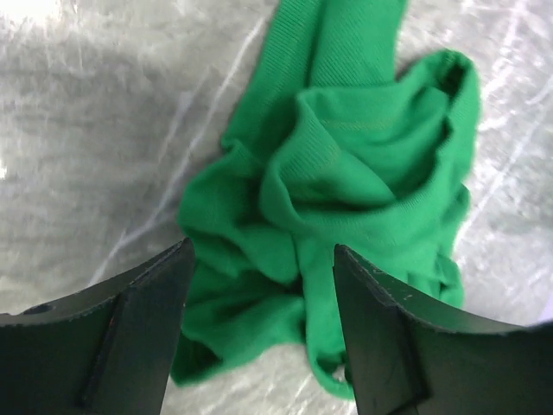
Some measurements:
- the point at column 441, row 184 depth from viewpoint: 0.201 metres
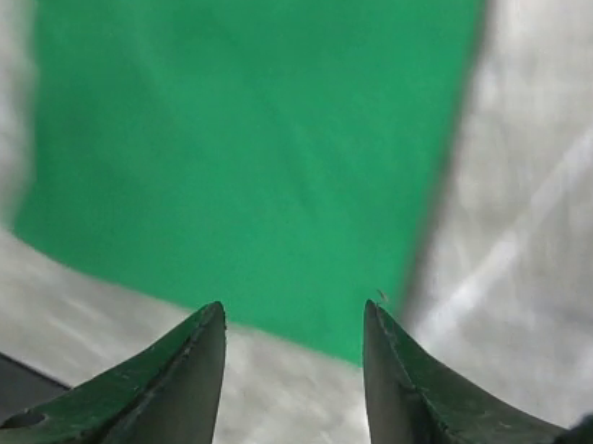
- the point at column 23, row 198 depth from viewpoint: 0.321 metres
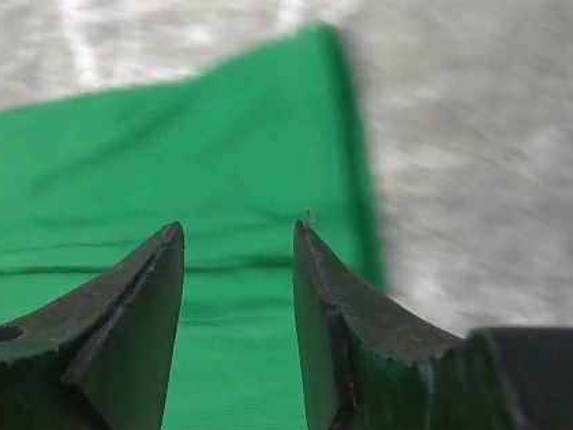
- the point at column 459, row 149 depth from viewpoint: 0.224 metres
